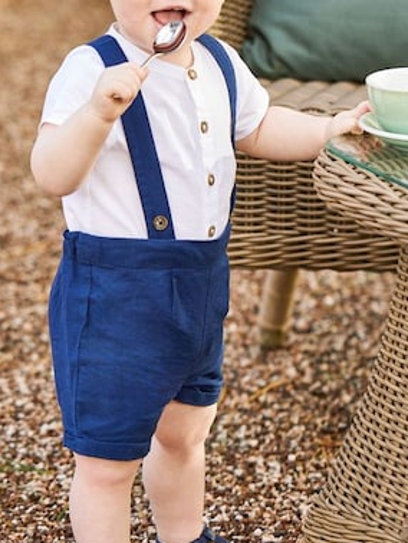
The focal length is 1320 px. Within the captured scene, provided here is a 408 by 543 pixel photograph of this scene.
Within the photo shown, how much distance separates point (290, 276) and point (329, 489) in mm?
808

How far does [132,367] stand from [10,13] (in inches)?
136

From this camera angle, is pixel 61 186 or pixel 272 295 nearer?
pixel 61 186

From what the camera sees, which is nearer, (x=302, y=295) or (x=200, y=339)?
(x=200, y=339)

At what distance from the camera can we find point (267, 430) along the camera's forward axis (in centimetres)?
230

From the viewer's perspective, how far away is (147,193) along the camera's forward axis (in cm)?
156

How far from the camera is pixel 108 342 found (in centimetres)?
160

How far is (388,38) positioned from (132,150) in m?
0.77

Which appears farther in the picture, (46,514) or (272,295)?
(272,295)

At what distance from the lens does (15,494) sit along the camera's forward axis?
2.07m

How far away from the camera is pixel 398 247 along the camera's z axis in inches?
81.1

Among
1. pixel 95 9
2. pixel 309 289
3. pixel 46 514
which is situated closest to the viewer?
pixel 46 514

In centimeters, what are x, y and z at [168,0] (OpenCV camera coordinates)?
(-4, -31, 153)

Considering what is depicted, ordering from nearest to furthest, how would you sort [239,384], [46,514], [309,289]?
[46,514], [239,384], [309,289]

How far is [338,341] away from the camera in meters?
2.66

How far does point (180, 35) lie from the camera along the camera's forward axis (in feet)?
5.06

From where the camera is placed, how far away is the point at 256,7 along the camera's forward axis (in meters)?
2.32

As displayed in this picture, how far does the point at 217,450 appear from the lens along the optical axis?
7.30ft

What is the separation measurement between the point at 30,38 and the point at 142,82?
3.13m

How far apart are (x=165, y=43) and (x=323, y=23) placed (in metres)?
0.73

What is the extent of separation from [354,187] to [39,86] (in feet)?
8.80

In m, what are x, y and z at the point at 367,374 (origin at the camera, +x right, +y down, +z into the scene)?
(0.31, 0.20, 2.52)

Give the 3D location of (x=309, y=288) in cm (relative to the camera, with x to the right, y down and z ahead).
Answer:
(23, 4, 292)
